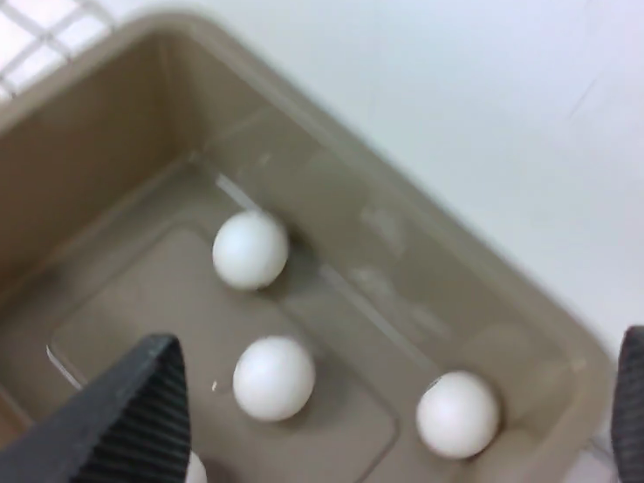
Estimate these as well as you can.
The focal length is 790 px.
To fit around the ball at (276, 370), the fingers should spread 0.038 metres.
